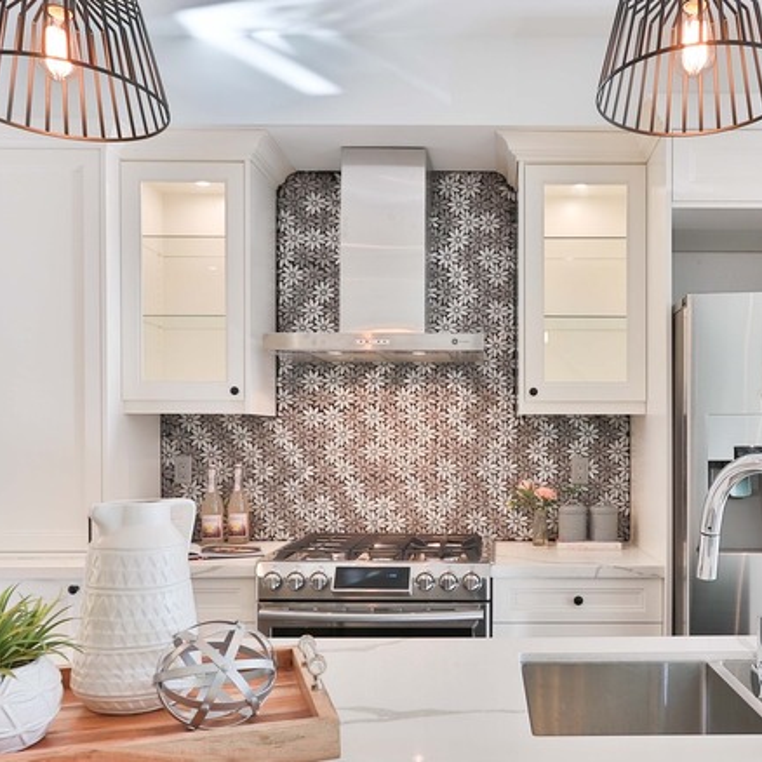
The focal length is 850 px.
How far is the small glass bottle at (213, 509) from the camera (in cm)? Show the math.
Edges: (210, 465), (212, 544)
Physical size ≈ 29.9 cm
Size in the image = √((212 - 210)² + (544 - 465)²) = 79 px
Depth = focal length × physical size / size in the image = 850 × 29.9 / 79 = 321.7 cm
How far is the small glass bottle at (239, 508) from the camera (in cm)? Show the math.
Edges: (238, 463), (238, 544)
Physical size ≈ 30.6 cm
Size in the image = 544 - 463 = 81 px
Depth = focal length × physical size / size in the image = 850 × 30.6 / 81 = 321.1 cm
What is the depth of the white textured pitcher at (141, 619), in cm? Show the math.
Edges: (153, 498), (126, 714)
Physical size ≈ 31.4 cm
Size in the image = √((153 - 126)² + (714 - 498)²) = 218 px
Depth = focal length × physical size / size in the image = 850 × 31.4 / 218 = 122.4 cm
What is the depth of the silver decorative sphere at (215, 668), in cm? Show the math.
Edges: (153, 676), (277, 676)
Physical size ≈ 17.0 cm
Size in the image = 277 - 153 = 124 px
Depth = focal length × physical size / size in the image = 850 × 17.0 / 124 = 116.5 cm
